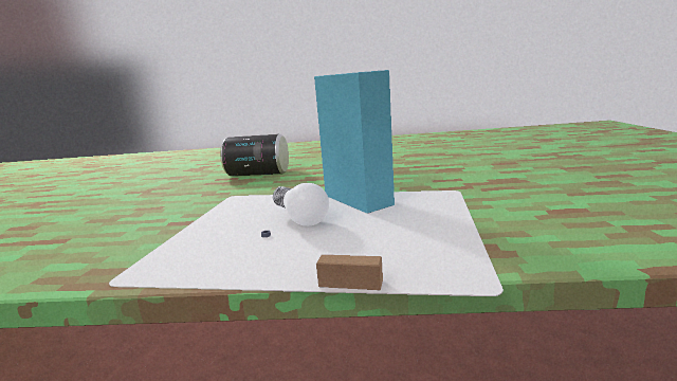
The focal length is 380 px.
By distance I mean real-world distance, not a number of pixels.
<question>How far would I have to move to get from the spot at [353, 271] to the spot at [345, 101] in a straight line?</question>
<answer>23.1 cm</answer>
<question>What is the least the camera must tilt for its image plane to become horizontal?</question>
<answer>73°</answer>
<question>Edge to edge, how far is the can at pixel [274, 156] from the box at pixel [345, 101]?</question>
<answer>15.7 cm</answer>
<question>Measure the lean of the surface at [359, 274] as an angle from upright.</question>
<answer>0°</answer>
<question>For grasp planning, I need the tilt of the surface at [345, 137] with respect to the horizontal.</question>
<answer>90°</answer>
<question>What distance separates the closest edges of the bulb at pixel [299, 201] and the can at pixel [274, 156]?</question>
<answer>19.3 cm</answer>
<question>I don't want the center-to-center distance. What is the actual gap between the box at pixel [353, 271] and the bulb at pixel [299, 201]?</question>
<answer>10.4 cm</answer>
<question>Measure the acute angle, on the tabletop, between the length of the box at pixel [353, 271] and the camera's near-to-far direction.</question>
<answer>76°</answer>
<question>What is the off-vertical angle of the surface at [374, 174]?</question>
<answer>0°</answer>
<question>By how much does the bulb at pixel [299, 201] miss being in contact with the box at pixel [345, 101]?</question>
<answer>4.5 cm</answer>
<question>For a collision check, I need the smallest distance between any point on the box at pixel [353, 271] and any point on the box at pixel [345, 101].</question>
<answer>15.5 cm</answer>
